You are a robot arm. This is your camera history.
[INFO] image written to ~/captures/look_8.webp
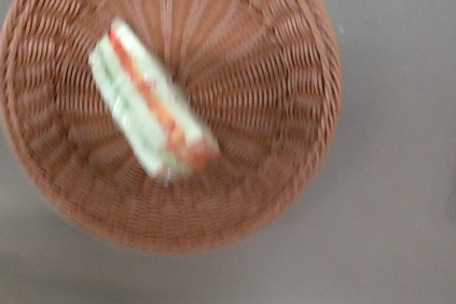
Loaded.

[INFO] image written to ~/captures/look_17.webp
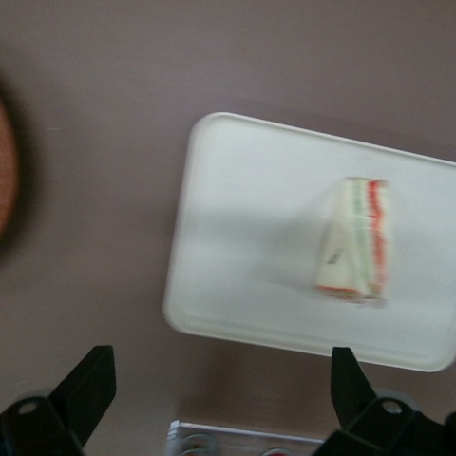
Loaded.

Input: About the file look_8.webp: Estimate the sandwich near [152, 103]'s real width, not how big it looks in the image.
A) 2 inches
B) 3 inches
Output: A
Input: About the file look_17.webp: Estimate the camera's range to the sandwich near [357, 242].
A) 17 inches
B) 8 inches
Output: A
